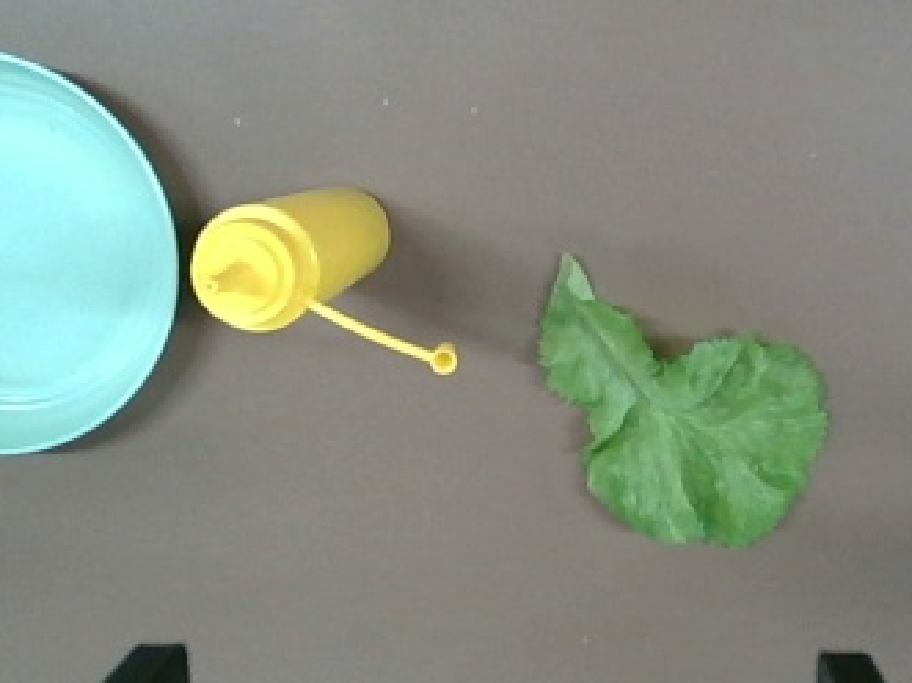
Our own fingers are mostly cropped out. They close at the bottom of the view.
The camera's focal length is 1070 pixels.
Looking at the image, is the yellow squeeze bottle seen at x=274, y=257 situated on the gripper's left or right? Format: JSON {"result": "left"}
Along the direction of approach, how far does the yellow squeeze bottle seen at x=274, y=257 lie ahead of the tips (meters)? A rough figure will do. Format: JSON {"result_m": 0.22}
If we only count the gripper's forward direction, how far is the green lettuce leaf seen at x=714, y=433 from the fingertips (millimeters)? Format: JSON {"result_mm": 364}
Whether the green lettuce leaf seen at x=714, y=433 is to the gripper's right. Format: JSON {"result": true}
